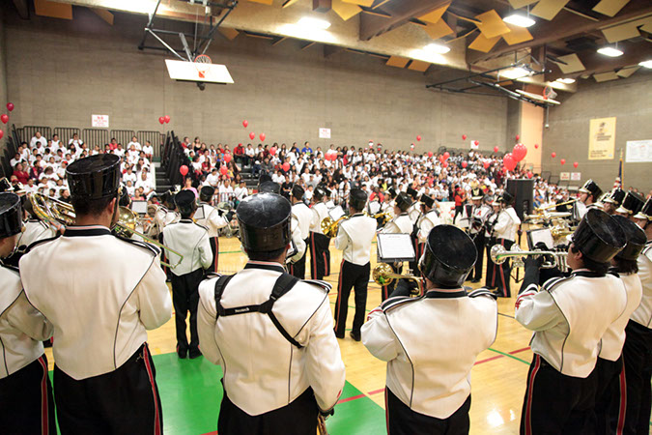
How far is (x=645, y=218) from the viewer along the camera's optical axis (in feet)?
11.4

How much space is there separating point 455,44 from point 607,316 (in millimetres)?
21763

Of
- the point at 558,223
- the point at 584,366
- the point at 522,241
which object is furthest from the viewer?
the point at 522,241

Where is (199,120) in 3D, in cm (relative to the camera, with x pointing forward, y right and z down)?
(1945, -606, -465)

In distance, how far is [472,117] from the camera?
28922mm

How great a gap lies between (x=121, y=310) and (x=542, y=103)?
3368 cm

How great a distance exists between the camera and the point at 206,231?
183 inches

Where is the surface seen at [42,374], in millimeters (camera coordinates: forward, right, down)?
(2283, -1591, 883)

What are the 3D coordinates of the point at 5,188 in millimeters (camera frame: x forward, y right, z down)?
(4355, -3440, -316)

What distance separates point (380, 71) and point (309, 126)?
6021 mm

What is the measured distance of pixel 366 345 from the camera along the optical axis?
7.06ft

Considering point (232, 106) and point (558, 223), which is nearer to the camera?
point (558, 223)

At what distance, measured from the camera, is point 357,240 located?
200 inches

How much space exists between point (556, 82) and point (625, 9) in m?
13.1

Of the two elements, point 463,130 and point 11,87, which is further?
point 463,130

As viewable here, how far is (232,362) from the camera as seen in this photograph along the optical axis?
1.91m

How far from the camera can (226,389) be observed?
1975 millimetres

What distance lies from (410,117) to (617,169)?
14206 mm

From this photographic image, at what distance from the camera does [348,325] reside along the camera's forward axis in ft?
19.5

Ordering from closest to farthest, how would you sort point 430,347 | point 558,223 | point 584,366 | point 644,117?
point 430,347 < point 584,366 < point 558,223 < point 644,117

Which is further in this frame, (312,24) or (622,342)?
(312,24)

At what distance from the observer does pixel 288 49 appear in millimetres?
21422

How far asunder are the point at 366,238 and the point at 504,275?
3813mm
